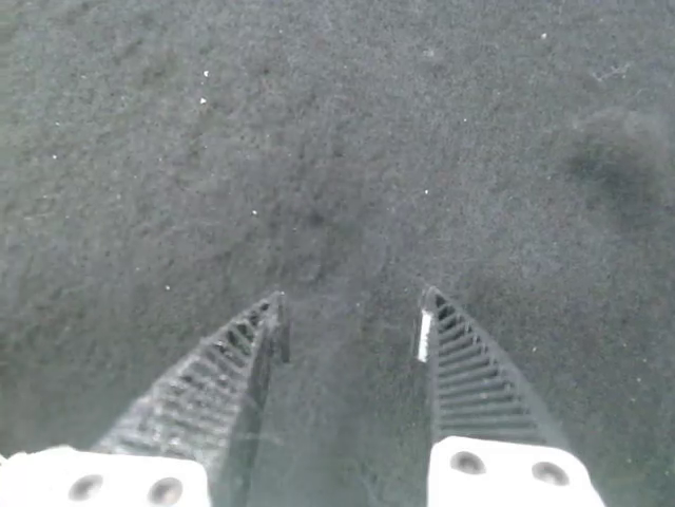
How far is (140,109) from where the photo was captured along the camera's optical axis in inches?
6.66

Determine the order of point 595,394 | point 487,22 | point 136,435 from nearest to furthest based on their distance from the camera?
point 136,435, point 595,394, point 487,22

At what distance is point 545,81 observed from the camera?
161 millimetres

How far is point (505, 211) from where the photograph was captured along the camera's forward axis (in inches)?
6.10

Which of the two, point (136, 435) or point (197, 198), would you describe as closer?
point (136, 435)

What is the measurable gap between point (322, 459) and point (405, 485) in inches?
1.02

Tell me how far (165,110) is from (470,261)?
4.59 inches

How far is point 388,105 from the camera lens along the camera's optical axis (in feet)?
0.536

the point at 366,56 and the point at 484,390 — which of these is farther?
the point at 366,56

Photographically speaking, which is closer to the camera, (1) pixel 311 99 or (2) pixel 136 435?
(2) pixel 136 435

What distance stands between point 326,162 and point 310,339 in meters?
0.059

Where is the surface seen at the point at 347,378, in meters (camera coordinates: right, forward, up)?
(0.005, 0.150, -0.041)

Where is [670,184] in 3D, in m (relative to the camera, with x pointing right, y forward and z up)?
(0.108, 0.153, 0.020)

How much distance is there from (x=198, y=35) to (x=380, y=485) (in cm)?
16.2

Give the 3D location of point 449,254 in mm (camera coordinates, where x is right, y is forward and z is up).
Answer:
(38, 154, -2)

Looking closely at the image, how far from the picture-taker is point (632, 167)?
0.154 meters

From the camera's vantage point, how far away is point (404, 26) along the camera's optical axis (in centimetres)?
16.7

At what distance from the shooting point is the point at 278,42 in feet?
0.557

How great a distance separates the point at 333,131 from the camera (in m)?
0.163

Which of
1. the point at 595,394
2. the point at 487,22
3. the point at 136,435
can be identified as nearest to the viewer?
the point at 136,435

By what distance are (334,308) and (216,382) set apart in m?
0.063

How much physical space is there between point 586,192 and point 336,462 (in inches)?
4.54

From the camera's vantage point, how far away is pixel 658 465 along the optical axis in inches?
5.52
